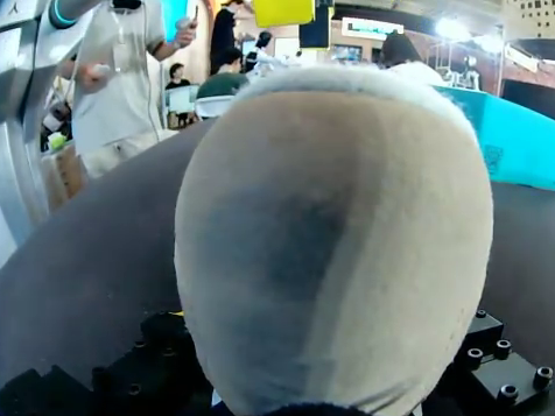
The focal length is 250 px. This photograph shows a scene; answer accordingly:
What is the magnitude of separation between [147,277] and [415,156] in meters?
0.186

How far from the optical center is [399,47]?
37.20 inches

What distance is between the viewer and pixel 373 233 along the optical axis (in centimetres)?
3.7

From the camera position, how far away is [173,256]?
0.183 m

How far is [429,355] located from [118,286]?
7.74 inches

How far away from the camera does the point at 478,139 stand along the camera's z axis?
26.2cm

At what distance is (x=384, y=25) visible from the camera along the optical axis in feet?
13.392

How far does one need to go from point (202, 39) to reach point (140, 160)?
413.9 centimetres

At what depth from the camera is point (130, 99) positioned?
0.691 meters

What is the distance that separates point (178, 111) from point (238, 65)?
1.086 m

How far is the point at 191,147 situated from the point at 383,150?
1.629ft

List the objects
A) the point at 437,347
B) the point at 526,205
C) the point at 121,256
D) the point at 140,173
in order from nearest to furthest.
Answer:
the point at 437,347
the point at 121,256
the point at 526,205
the point at 140,173

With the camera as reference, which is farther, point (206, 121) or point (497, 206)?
point (206, 121)

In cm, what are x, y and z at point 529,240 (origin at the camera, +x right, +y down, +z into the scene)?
(25.9, 3.4, 15.2)

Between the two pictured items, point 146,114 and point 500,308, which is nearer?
point 500,308

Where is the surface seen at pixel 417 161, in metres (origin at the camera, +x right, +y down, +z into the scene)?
(0.023, -0.008, 0.035)

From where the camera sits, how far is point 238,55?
1.737m

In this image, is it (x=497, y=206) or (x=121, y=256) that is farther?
(x=497, y=206)

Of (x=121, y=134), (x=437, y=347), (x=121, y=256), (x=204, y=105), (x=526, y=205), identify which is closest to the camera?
(x=437, y=347)

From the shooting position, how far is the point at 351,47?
471.6 cm

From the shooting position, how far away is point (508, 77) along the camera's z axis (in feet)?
8.772

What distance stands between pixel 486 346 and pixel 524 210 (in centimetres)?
30.3

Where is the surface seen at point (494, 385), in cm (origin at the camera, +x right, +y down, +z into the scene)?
(5.5, 4.9, 3.3)
